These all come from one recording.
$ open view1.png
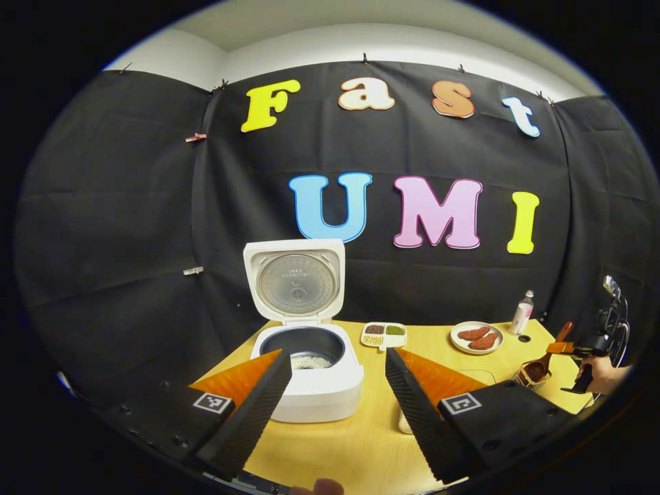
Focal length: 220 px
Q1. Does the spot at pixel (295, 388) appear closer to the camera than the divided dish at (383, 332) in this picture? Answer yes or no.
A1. Yes

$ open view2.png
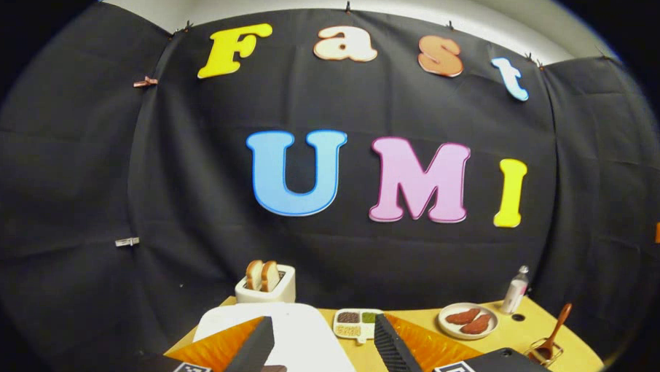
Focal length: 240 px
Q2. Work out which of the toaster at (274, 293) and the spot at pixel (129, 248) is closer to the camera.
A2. The toaster at (274, 293)

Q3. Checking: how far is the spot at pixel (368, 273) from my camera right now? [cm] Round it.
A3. ~73 centimeters

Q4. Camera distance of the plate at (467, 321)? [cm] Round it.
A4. ~51 centimeters

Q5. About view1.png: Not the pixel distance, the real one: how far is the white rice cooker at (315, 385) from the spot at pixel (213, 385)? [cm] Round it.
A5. ~30 centimeters

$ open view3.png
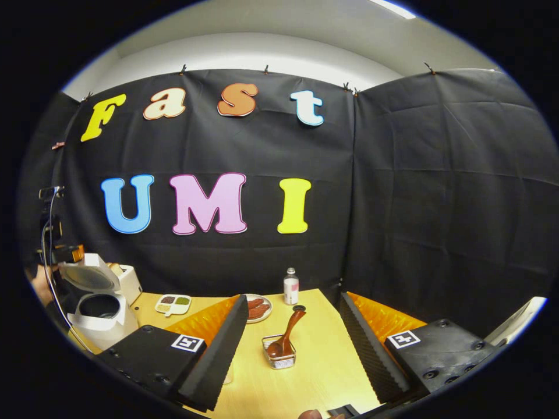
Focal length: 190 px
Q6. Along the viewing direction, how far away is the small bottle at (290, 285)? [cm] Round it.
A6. ~66 centimeters

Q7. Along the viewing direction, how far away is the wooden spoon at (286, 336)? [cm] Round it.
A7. ~37 centimeters

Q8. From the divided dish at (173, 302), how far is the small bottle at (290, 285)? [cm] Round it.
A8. ~53 centimeters

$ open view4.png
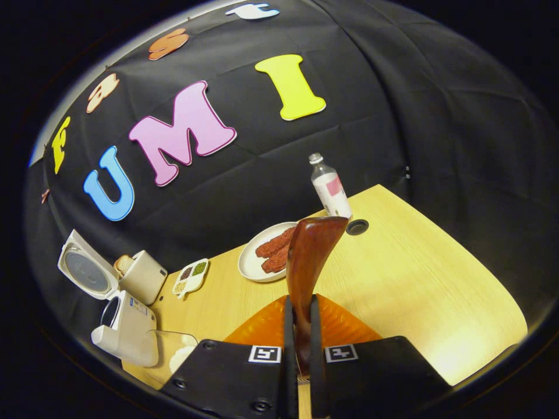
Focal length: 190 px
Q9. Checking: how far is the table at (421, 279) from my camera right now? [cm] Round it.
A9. ~19 centimeters

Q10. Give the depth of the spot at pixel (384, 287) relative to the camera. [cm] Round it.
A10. ~22 centimeters

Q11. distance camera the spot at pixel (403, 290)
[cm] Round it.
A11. ~20 centimeters

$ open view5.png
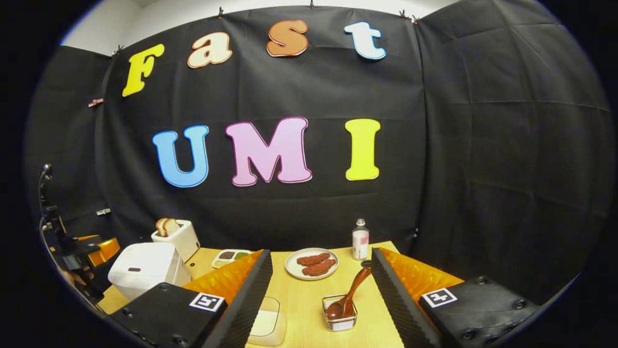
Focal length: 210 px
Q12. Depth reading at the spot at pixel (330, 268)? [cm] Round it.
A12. ~65 centimeters

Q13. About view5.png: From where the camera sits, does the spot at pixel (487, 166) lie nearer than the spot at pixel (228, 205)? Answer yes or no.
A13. Yes

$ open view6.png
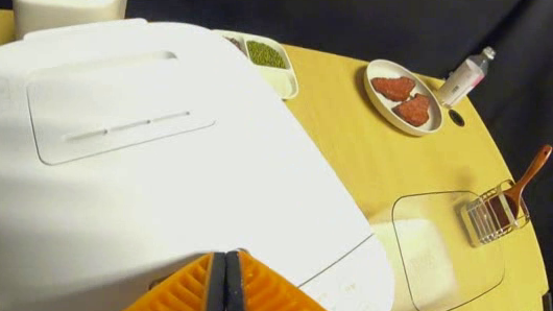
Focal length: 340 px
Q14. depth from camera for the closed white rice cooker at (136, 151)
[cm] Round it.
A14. ~17 centimeters

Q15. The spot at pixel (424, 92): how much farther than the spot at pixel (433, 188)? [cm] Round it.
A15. ~18 centimeters

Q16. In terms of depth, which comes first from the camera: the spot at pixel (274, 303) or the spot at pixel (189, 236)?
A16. The spot at pixel (274, 303)

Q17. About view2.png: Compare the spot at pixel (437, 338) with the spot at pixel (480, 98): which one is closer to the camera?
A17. The spot at pixel (437, 338)

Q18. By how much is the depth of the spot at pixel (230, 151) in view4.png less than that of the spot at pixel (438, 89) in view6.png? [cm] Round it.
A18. 30 centimeters

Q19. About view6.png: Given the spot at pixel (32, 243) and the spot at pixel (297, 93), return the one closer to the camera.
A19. The spot at pixel (32, 243)

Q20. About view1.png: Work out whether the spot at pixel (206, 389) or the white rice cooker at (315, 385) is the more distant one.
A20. The white rice cooker at (315, 385)

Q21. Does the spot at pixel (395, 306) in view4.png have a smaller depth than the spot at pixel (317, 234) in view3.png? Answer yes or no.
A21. Yes

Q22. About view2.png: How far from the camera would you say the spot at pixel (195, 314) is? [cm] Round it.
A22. ~73 centimeters

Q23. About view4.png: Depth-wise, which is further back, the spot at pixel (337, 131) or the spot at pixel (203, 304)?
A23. The spot at pixel (337, 131)

